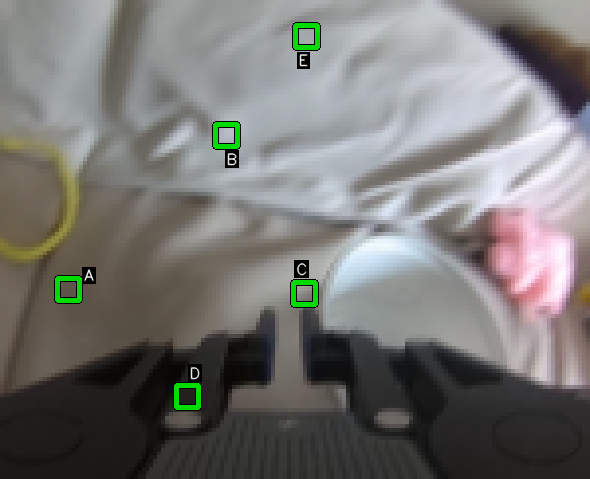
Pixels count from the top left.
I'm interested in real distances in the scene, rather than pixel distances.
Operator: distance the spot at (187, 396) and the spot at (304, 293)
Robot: 24.4cm
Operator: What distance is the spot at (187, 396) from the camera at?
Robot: 6.8cm
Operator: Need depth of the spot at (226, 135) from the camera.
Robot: 38.4cm
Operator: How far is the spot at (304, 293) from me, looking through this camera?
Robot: 31.0cm
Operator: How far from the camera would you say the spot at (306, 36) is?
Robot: 32.2cm
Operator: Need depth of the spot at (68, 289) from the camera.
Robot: 23.2cm
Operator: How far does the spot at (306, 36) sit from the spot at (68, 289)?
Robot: 32.2cm
